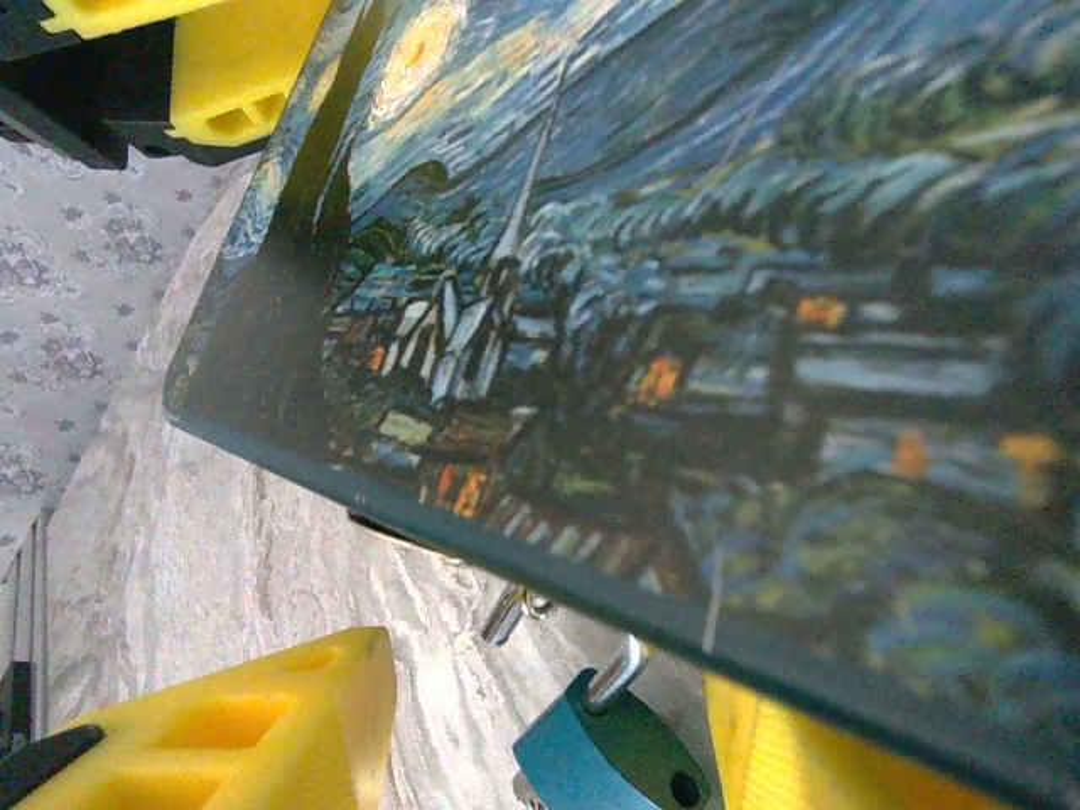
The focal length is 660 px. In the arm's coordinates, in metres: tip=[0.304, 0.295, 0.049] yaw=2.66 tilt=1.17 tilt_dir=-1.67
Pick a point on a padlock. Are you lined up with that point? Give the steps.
Padlock: pixel (598, 751)
Where the gripper would land if it went straight down: (669, 682)
Gap right in the picture: about 0.001 m
Gap up in the picture: about -0.012 m
Picture right, in the arm's axes = (cos(yaw), sin(yaw)) = (cos(2.66), sin(2.66)) = (-0.886, 0.463)
Picture up, in the arm's axes = (-sin(yaw), cos(yaw)) = (-0.463, -0.886)
Move = gap right * picture right + gap up * picture up = 0.001 * (-0.886, 0.463) + (-0.012) * (-0.463, -0.886) = (0.005, 0.011) m
Goal = tip + move = (0.304, 0.295) + (0.005, 0.011) = (0.309, 0.306) m
Distance to move = sqrt(0.005^2 + 0.011^2) = 0.012 m
Lined up (within 0.02 m)? 0.012 < 0.02, so yes
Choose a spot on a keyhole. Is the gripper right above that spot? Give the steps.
Keyhole: pixel (684, 785)
Where the gripper would land if it went straight down: (669, 682)
Gap right in the picture: about 0.004 m
Gap up in the picture: about -0.016 m
Picture right, in the arm's axes = (cos(yaw), sin(yaw)) = (cos(2.66), sin(2.66)) = (-0.886, 0.463)
Picture up, in the arm's axes = (-sin(yaw), cos(yaw)) = (-0.463, -0.886)
Move = gap right * picture right + gap up * picture up = 0.004 * (-0.886, 0.463) + (-0.016) * (-0.463, -0.886) = (0.004, 0.016) m
Goal = tip + move = (0.304, 0.295) + (0.004, 0.016) = (0.308, 0.311) m
Distance to move = sqrt(0.004^2 + 0.016^2) = 0.016 m
Lined up (within 0.02 m)? 0.016 < 0.02, so yes
